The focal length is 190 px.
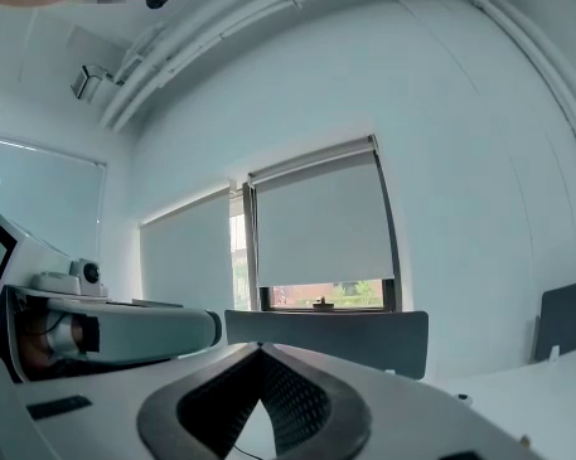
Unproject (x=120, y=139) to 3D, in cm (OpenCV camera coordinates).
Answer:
(-171.0, -101.7, 148.1)

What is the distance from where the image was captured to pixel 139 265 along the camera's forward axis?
1.526 metres

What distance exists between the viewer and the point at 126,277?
54.99 inches

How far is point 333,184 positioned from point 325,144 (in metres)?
0.212

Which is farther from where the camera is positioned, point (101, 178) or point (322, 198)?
point (101, 178)

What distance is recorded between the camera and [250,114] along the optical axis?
1.025m

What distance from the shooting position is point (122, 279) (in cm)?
136.4

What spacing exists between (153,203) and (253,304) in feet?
3.660

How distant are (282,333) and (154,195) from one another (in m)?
1.398

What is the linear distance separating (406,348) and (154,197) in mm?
1767

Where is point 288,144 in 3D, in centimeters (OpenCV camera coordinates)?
(0.5, -43.0, 92.7)

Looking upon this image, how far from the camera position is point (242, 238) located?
3.800 feet

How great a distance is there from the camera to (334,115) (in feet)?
2.721

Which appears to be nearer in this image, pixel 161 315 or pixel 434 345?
pixel 161 315

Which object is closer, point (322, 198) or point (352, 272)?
point (352, 272)

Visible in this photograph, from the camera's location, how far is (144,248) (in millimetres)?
1510

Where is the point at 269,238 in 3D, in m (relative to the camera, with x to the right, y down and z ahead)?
(-0.105, 0.048, 1.054)

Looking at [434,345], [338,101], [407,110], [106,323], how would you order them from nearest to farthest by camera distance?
[106,323], [434,345], [407,110], [338,101]

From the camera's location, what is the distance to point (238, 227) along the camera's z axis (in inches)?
46.51

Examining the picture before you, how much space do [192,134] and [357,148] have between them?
43.60 inches

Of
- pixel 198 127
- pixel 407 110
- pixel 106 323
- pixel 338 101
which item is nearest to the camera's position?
pixel 106 323

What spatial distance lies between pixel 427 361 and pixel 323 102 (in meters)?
1.174

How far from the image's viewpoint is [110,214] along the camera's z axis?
135.8cm
